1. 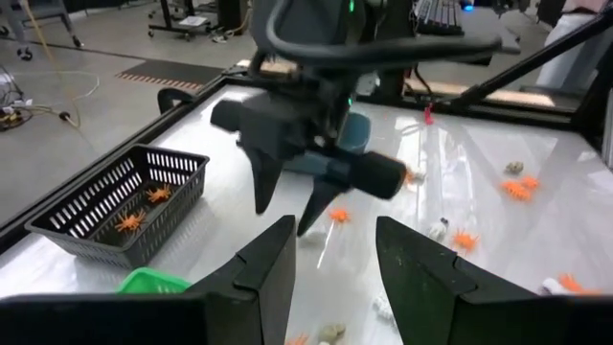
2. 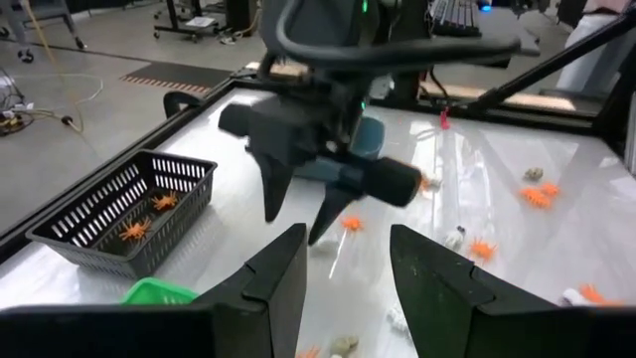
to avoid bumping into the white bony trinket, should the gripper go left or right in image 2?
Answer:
left
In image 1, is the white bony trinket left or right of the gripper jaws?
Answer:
right
